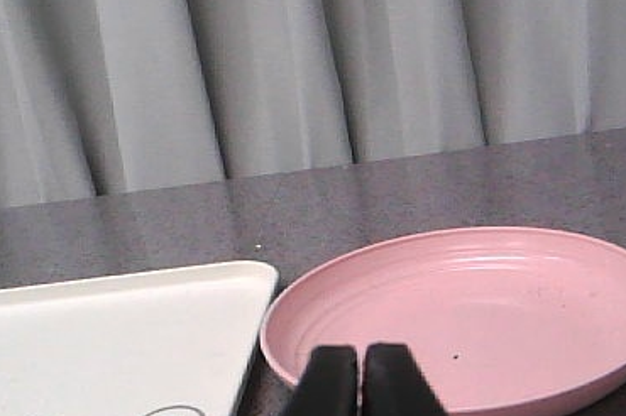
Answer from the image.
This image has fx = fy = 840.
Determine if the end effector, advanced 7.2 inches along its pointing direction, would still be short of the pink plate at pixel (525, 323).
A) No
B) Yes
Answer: B
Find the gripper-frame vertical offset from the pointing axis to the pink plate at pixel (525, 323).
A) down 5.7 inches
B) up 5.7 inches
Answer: A
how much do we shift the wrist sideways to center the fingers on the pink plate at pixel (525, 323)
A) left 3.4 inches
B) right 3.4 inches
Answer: B
